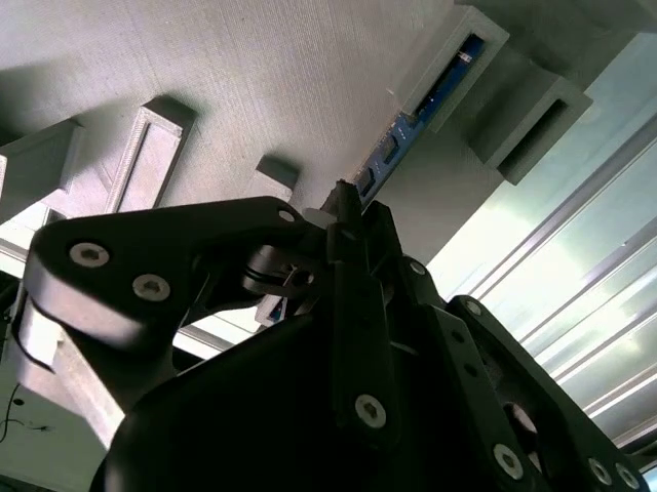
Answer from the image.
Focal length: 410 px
the surface at x=85, y=339 range from camera (millimetres): 71
depth at the surface at x=223, y=358 (millimetres): 73
the surface at x=372, y=87 depth (from camera) (millimetres): 151
